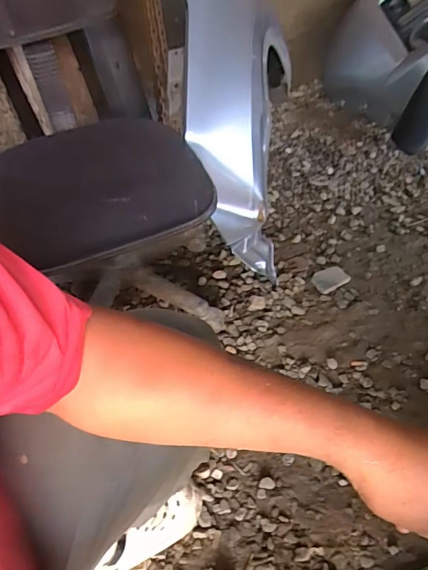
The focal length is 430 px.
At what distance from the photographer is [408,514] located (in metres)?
0.284

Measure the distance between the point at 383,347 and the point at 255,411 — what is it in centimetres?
75.0

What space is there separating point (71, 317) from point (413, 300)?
3.177 feet

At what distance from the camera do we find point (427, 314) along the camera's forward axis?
1038mm

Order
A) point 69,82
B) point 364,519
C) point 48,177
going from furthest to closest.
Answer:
point 69,82 → point 48,177 → point 364,519

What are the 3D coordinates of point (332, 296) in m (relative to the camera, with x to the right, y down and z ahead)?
(0.297, 0.039, 1.091)

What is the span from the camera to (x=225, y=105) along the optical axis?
227.3 centimetres

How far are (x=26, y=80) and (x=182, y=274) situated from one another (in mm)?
573

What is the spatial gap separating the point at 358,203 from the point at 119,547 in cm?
118.2

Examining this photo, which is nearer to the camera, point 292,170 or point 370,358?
point 370,358

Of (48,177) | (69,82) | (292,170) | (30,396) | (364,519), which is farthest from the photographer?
(292,170)

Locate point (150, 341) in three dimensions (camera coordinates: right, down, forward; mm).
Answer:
(-49, 47, 334)

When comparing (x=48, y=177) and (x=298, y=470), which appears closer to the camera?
(x=298, y=470)

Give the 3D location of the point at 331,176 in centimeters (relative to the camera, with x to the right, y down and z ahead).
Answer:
(39.2, -33.8, 151.8)

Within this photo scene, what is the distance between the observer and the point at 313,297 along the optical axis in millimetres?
1096

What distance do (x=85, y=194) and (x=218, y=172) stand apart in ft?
1.214

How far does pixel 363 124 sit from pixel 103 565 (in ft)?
5.571

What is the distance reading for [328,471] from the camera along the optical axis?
76.0 cm

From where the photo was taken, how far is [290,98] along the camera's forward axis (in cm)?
197.2

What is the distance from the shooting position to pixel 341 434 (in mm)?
293

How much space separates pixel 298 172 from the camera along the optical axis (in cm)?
154.4

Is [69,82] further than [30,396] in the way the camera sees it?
Yes

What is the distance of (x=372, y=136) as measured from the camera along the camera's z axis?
5.649 feet
